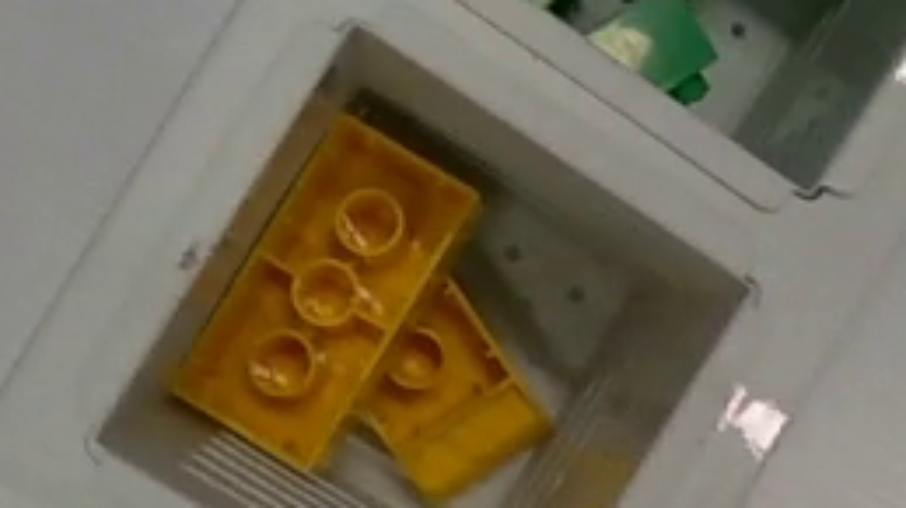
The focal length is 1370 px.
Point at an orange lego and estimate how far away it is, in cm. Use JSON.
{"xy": [348, 257], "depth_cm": 27.2}
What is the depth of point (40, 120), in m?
0.316
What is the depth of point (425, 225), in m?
0.271
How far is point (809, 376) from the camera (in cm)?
21.9
